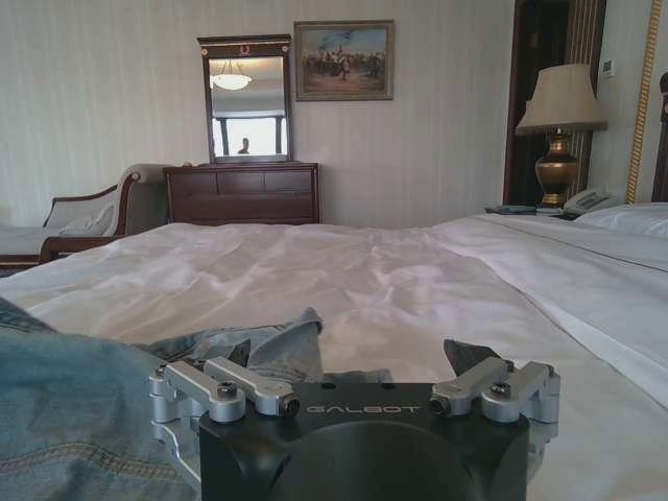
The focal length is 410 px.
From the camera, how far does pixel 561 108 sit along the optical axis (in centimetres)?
200.9

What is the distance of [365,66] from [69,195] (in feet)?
9.123

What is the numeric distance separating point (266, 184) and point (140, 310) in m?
2.491

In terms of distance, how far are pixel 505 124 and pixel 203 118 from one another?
252.1 cm

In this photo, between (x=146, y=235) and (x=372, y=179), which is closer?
(x=146, y=235)

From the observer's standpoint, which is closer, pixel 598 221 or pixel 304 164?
pixel 598 221

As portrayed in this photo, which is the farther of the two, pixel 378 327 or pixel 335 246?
pixel 335 246

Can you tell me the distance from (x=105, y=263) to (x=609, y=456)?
1.018 metres

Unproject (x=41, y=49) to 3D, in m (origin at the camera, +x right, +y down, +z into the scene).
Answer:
(-2.357, -1.672, 3.319)

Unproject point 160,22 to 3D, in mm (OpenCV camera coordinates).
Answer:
(-1360, -1864, 3265)

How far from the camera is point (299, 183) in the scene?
9.961 feet

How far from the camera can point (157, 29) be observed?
327.6 cm

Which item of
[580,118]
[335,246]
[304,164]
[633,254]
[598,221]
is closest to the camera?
[633,254]

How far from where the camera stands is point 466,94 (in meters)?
3.333

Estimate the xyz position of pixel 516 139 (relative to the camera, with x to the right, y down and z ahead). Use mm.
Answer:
(1499, -914, 3252)

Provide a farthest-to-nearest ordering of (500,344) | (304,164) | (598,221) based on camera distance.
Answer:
(304,164)
(598,221)
(500,344)

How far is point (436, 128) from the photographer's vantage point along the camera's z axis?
11.135ft

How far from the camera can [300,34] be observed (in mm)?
3265

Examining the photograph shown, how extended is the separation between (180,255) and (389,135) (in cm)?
272.6

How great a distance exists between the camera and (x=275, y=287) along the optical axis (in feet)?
2.413

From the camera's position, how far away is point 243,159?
3445mm

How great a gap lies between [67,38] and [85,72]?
28.5cm

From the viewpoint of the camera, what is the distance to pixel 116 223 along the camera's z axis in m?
2.861
